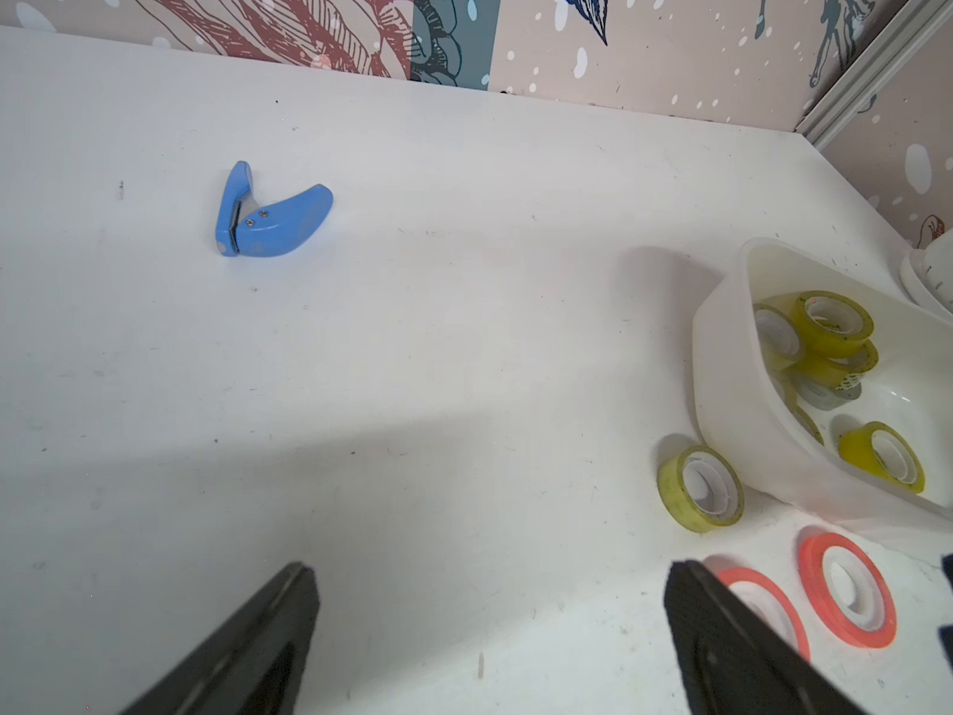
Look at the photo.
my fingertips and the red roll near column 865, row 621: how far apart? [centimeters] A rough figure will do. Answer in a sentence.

Measured at the fingertips, my distance to the red roll near column 865, row 621 is 26 centimeters.

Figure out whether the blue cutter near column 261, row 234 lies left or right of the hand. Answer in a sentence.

The blue cutter near column 261, row 234 lies to the gripper's left.

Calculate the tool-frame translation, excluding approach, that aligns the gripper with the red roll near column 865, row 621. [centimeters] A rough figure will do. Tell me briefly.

Move 21 centimeters right and 14 centimeters down.

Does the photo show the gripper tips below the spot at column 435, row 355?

Yes.

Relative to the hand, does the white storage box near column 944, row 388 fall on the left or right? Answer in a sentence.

To line up with the white storage box near column 944, row 388, the gripper must shift right.

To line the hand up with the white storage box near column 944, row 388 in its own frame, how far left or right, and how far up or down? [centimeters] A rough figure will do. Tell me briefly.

You'd move 36 centimeters right and 8 centimeters down.

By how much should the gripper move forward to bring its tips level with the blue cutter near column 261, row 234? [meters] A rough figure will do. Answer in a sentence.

The blue cutter near column 261, row 234 lies ahead of the gripper tips, along the gripper axis, by 0.16 meters.

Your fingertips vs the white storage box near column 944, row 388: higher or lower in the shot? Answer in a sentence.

The fingertips are lower in the shot.

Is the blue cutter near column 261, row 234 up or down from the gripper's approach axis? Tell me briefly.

The gripper should go up.

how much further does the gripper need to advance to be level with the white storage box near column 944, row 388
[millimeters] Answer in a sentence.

The approach-axis offset between the TCP and the white storage box near column 944, row 388 is 208 millimeters.

